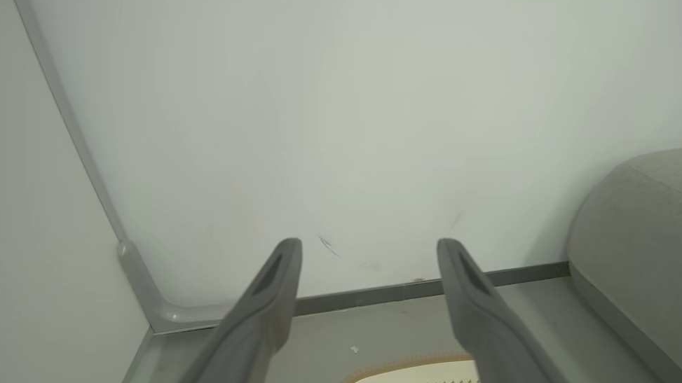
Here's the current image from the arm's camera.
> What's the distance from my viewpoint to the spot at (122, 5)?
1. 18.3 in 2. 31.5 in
1
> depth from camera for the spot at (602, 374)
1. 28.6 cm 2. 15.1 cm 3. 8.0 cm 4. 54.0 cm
4
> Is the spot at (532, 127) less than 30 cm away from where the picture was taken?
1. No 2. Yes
1
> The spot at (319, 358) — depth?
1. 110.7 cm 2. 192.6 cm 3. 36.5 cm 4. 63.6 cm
4
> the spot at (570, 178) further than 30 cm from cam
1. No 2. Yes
2
